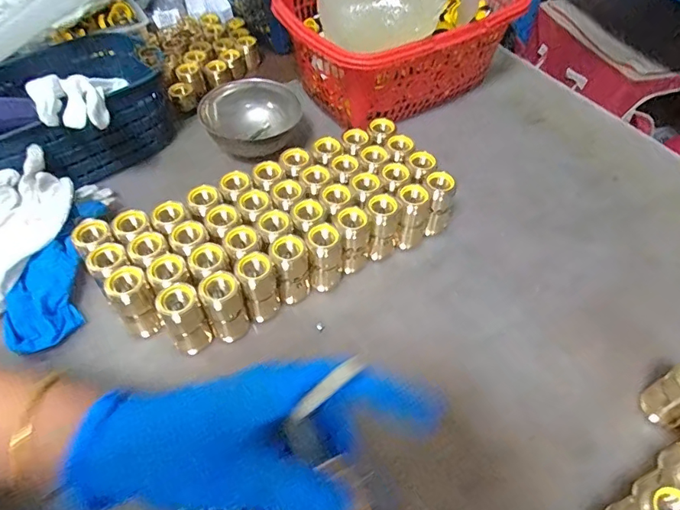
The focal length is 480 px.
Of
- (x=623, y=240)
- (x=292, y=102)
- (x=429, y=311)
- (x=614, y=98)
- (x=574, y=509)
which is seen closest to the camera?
(x=574, y=509)

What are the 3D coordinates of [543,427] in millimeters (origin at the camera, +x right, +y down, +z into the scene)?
(158, 134, 372)

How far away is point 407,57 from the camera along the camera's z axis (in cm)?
54.3

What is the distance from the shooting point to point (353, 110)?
573 millimetres

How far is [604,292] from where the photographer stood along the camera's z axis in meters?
0.43

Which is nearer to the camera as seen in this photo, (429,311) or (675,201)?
(429,311)

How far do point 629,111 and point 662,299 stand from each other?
37.46 inches

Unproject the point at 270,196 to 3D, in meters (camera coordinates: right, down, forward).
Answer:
(-0.066, -0.055, 0.451)

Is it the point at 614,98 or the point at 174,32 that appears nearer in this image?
the point at 174,32

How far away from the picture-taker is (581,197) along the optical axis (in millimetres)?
507

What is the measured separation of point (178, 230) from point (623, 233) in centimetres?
42.6

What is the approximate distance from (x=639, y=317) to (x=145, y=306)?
41.8 centimetres

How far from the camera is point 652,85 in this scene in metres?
1.18

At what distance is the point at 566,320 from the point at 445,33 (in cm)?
33.4

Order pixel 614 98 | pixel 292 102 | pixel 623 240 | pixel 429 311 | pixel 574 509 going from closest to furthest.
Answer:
pixel 574 509 < pixel 429 311 < pixel 623 240 < pixel 292 102 < pixel 614 98

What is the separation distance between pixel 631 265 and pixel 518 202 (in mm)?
119

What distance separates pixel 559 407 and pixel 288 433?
255 millimetres

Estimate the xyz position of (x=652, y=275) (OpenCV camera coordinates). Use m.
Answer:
(0.289, 0.019, 0.444)

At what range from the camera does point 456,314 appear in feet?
1.38

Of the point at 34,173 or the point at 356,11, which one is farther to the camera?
the point at 356,11

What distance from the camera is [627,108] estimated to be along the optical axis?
118.6 centimetres

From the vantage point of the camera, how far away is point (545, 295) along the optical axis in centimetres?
43.8

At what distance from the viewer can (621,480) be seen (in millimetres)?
340
